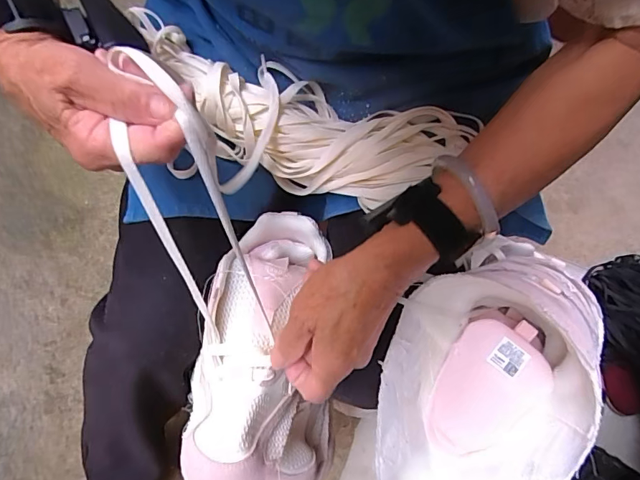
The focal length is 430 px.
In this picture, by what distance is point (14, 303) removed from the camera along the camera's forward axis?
29.49 inches

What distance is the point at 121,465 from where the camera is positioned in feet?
1.73

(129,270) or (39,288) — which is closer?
(129,270)

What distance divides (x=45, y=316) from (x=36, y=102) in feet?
2.04

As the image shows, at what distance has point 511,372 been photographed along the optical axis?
1.148 ft

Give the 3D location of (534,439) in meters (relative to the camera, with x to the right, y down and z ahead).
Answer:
(0.167, 0.154, 0.326)

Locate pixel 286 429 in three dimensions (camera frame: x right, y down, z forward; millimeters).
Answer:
(-26, 153, 348)

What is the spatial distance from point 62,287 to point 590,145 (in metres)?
0.80

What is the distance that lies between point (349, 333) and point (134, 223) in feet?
0.69

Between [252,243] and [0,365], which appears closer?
[252,243]

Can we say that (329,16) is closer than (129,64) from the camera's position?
No

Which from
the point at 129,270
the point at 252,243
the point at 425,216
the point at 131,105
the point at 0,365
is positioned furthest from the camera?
the point at 0,365

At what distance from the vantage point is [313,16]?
30.3 centimetres

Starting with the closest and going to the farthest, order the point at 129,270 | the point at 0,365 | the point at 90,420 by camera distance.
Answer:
the point at 129,270 < the point at 90,420 < the point at 0,365

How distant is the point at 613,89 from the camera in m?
0.24

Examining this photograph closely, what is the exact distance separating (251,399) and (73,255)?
0.60 m

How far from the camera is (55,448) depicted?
0.70 m

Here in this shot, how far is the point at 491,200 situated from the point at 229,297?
210 mm

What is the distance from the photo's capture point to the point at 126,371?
0.37m

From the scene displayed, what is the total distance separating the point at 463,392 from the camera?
351 millimetres

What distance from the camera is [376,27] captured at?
0.31m

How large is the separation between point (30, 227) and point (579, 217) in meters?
0.99

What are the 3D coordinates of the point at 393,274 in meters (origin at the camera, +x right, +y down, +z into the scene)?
(0.047, 0.022, 0.269)
